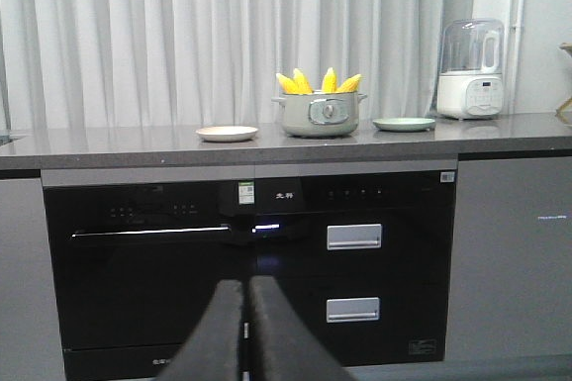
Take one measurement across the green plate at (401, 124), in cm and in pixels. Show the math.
True size ≈ 19.3 cm
Edges: (373, 124), (435, 124)
Apparent size = 435 − 373 = 62 px
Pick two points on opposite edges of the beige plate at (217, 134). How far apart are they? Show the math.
True size ≈ 18.2 cm
Edges: (197, 134), (256, 134)
Apparent size = 256 − 197 = 59 px
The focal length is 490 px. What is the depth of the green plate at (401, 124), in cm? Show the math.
Distance from the camera = focal length × true size / apparent size = 490 × 19.3 / 62 = 152.5 cm
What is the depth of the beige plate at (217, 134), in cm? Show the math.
Distance from the camera = focal length × true size / apparent size = 490 × 18.2 / 59 = 151.2 cm
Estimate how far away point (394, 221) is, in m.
1.461
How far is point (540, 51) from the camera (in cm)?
199.6
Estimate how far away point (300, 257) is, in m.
1.467
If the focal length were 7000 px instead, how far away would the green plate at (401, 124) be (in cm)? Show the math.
Distance from the camera = focal length × true size / apparent size = 7000 × 19.3 / 62 = 2179.0 cm
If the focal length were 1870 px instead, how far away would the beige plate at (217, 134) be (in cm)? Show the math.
Distance from the camera = focal length × true size / apparent size = 1870 × 18.2 / 59 = 576.8 cm
